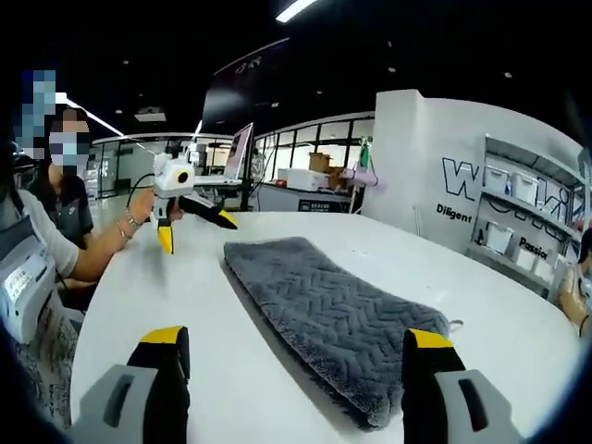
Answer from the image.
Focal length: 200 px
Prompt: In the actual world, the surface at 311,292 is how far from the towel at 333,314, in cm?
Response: Looks like 5.0 centimetres.

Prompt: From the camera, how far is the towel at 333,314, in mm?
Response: Approximately 207 millimetres.

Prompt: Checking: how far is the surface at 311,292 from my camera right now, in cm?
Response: The camera is 24.8 centimetres from the surface at 311,292.

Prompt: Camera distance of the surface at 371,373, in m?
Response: Estimated at 0.122 metres.

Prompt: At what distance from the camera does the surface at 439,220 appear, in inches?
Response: It's about 79.2 inches away.

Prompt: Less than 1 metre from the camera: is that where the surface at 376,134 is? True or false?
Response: False.

